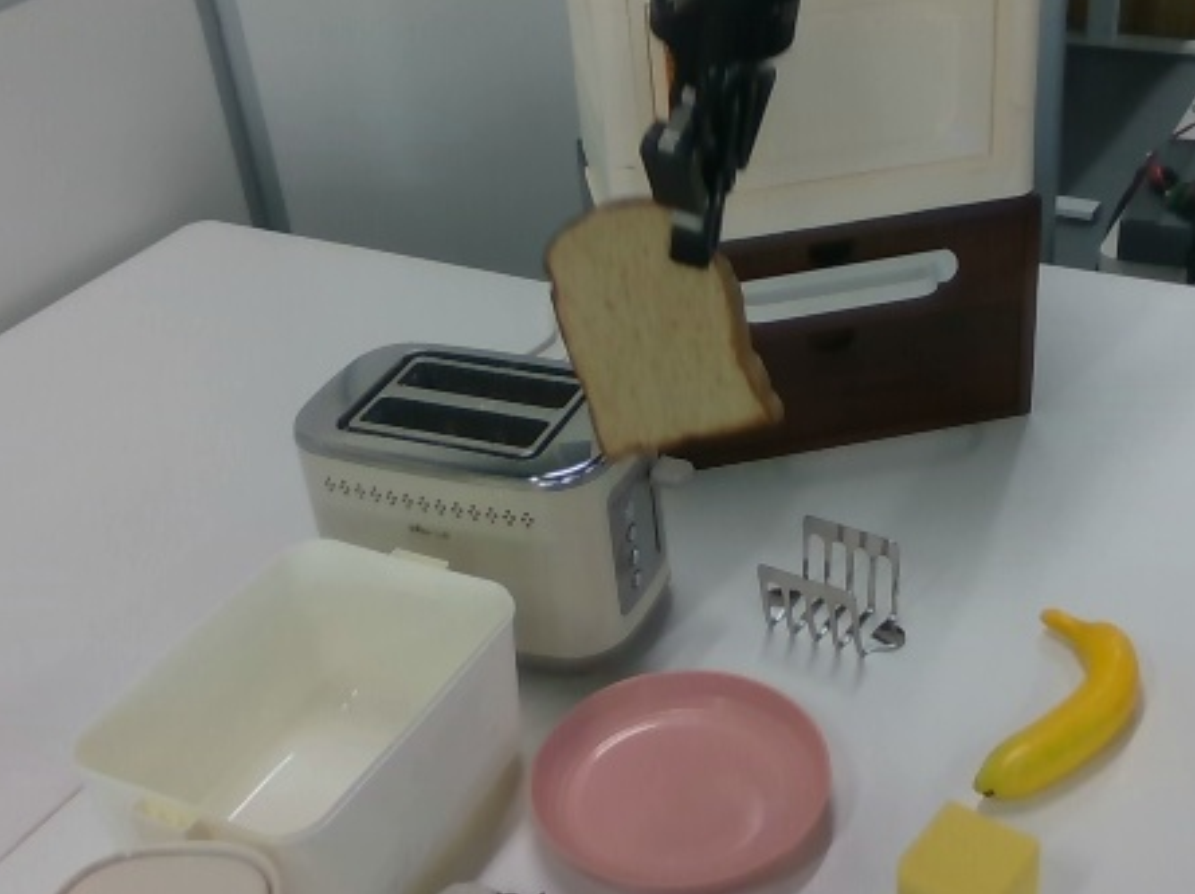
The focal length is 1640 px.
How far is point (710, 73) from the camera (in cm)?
81.1
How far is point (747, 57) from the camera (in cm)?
80.5
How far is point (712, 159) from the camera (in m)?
0.853
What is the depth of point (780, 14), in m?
0.801
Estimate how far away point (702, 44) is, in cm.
80.1
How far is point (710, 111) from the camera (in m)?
0.825
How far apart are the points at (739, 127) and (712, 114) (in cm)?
3.9
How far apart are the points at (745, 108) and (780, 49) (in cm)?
5.1
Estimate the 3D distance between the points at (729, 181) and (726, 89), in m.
0.064
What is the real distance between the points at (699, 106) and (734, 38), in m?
0.038
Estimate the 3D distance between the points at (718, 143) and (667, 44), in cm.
6.1
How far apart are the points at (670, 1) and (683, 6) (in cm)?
0.9
